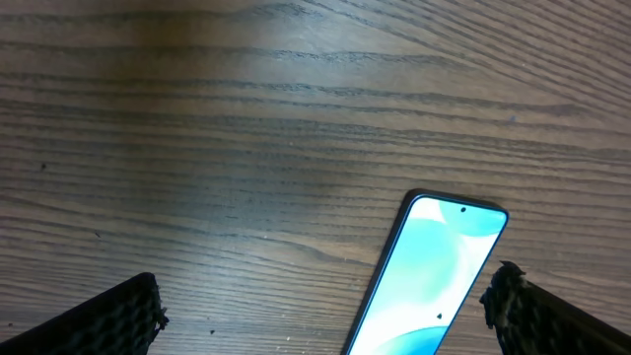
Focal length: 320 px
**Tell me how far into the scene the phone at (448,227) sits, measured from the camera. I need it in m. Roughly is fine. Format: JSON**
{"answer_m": 0.20}

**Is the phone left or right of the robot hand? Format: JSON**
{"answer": "right"}

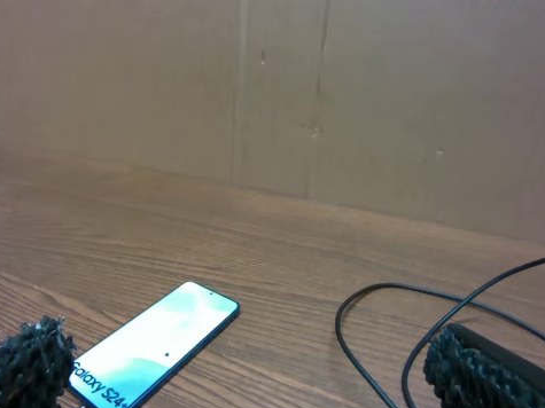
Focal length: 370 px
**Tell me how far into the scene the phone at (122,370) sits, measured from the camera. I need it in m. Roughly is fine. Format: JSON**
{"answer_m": 0.30}

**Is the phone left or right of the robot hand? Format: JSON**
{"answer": "left"}

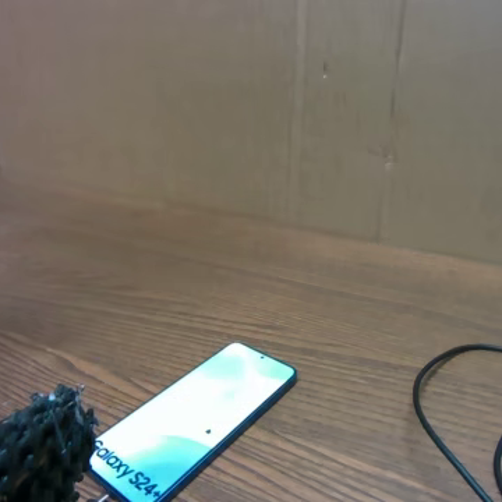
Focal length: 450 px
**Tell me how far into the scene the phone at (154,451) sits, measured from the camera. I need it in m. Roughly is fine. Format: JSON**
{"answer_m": 0.30}

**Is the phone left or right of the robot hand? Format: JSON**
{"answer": "left"}

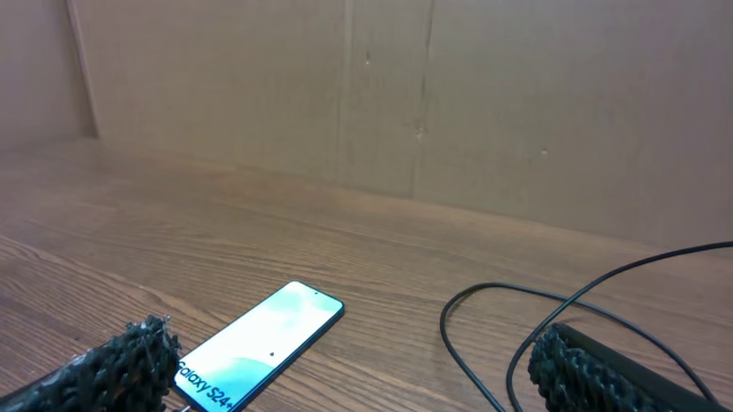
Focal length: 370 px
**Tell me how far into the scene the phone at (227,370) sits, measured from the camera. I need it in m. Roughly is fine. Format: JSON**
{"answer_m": 0.30}

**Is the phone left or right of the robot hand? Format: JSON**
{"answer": "left"}

